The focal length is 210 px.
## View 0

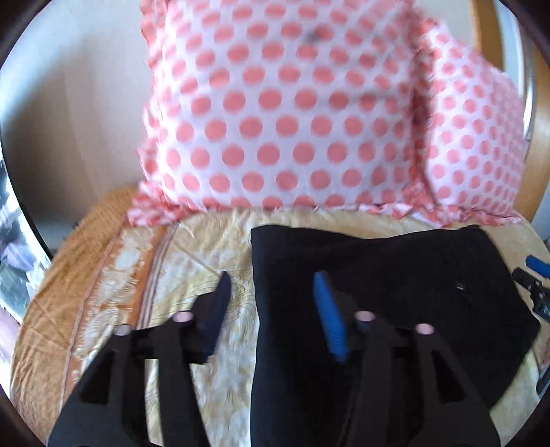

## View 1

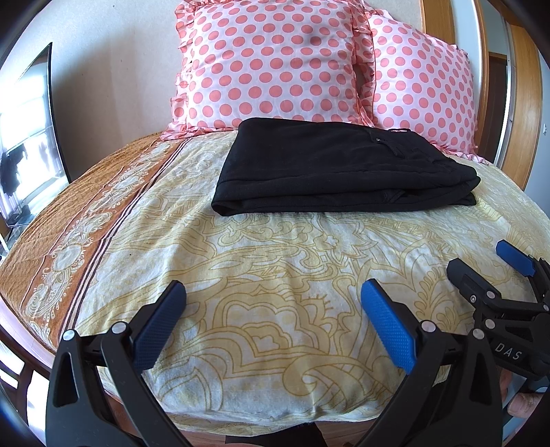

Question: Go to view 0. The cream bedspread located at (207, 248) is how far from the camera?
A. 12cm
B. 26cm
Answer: B

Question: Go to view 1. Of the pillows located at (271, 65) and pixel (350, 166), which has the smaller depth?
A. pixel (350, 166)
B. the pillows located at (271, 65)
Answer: A

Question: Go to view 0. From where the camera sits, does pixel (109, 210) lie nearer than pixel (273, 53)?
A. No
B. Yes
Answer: A

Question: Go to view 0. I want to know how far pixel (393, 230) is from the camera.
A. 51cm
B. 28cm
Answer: B

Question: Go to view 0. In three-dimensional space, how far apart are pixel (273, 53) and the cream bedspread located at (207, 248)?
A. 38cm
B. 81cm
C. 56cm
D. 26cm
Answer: D

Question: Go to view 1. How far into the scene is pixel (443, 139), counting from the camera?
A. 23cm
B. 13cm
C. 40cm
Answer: C

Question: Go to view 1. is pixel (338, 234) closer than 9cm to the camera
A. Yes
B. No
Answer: B

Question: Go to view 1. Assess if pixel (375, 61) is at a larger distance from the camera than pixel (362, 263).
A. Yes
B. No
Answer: A

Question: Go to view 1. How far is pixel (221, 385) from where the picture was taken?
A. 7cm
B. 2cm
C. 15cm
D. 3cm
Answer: A

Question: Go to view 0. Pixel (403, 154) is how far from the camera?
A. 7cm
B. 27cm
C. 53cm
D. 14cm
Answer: B

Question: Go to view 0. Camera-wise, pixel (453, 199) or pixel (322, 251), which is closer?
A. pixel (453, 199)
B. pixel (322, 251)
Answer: B

